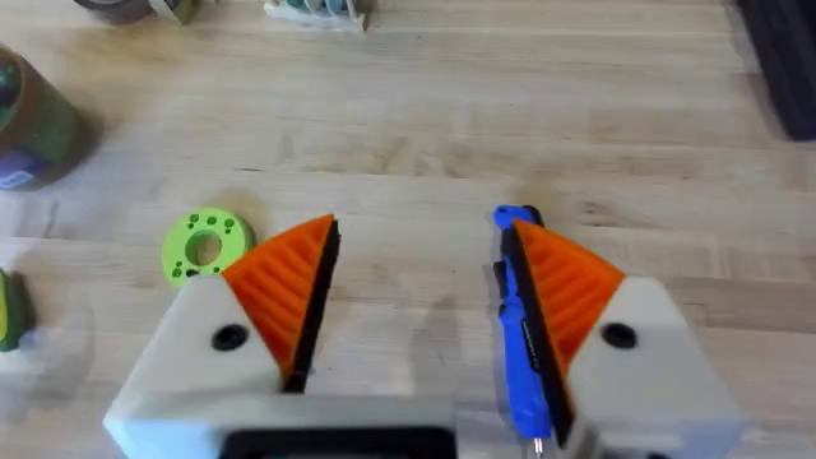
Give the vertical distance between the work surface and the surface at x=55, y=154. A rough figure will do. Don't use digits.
Three centimetres.
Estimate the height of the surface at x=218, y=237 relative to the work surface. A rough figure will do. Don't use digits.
Two centimetres.
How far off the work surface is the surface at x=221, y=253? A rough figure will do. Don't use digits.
Two centimetres.
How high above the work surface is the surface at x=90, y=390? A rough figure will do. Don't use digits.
Zero centimetres.
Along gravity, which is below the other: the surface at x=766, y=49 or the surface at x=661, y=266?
The surface at x=661, y=266.
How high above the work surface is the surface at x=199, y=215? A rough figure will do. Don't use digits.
Two centimetres.
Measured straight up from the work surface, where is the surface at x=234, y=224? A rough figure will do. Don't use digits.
Two centimetres.
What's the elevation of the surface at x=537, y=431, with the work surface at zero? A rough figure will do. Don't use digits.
Four centimetres.
